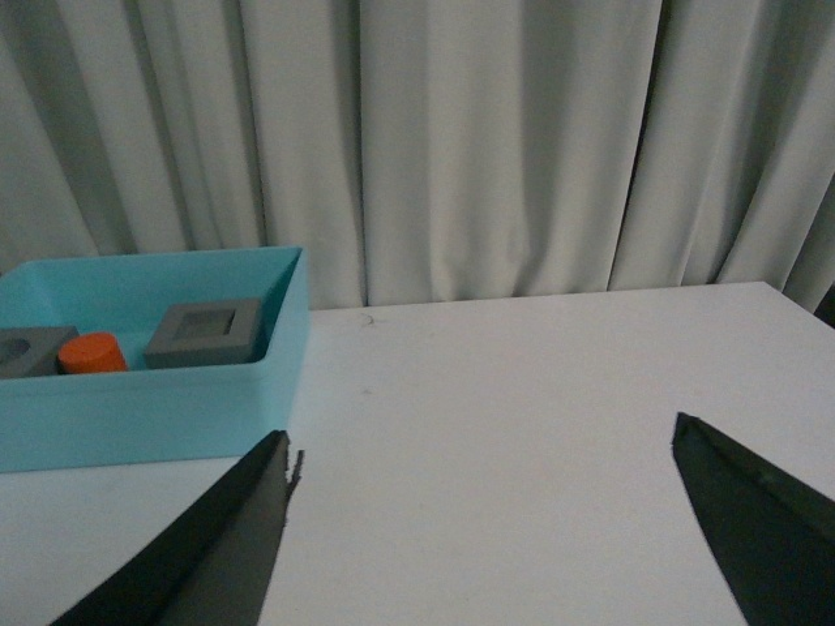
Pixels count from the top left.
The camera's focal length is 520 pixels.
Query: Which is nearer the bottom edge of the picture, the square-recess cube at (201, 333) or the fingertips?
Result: the fingertips
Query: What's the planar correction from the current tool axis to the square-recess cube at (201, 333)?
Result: 210 mm left, then 181 mm down
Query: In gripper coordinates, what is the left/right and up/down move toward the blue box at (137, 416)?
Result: 234 mm left, then 206 mm down
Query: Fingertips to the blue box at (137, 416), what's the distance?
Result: 395 mm
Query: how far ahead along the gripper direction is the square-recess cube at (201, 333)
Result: 332 mm
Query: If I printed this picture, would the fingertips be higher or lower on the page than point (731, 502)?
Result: higher
